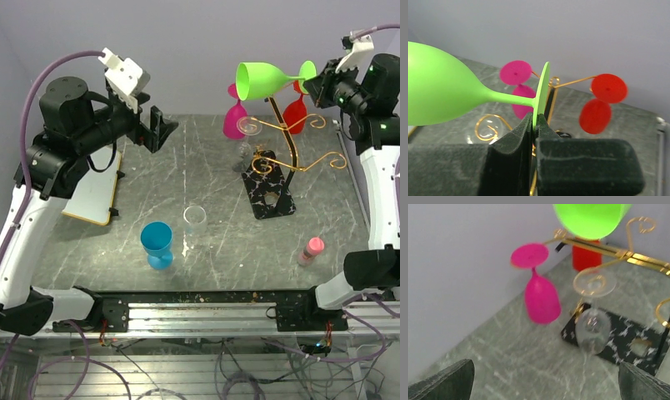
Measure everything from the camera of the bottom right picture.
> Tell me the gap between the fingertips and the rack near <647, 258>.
0.393 metres.
